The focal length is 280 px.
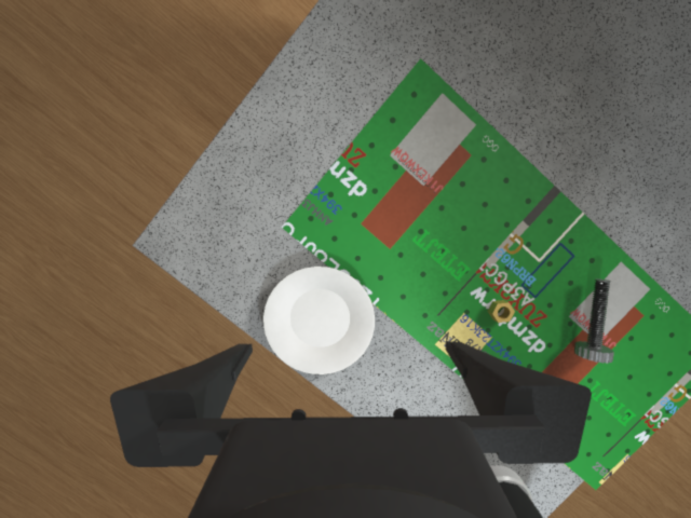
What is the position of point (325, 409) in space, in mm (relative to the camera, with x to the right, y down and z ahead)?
(-95, 716, 1330)

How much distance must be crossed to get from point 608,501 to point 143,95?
289.3 centimetres

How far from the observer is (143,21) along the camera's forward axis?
3.722ft

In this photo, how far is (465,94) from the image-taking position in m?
0.350

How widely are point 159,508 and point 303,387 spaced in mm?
951

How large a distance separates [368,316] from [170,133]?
4.200 feet

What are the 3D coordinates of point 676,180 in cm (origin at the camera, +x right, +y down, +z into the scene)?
(43.3, -10.2, 36.6)

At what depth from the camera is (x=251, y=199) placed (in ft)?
1.182

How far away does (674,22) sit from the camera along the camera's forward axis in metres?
0.345

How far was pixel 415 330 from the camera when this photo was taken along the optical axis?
1.253 feet

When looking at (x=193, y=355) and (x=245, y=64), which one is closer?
(x=245, y=64)

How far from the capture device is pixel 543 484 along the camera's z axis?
1.349 feet

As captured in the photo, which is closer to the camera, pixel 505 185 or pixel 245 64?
pixel 505 185

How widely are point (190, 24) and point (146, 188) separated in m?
0.693

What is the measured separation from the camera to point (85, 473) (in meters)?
1.346

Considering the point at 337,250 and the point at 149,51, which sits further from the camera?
the point at 149,51

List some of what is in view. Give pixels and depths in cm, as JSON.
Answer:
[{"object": "plate", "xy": [319, 319], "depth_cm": 37.4}, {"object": "bolt", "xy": [596, 327], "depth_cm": 36.1}, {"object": "nut", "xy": [504, 315], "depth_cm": 37.4}]

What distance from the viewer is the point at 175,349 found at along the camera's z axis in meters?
1.286
